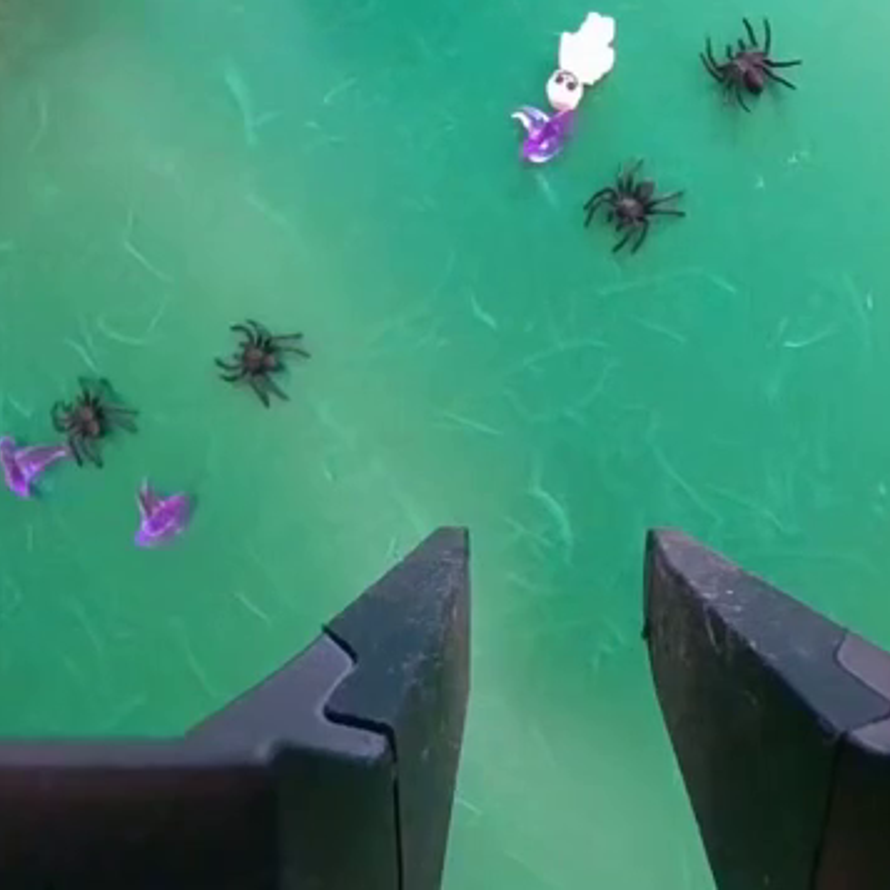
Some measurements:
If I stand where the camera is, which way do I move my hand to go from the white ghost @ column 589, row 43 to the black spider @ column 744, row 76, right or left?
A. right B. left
A
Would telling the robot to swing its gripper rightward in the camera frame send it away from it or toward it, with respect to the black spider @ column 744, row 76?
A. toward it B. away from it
A
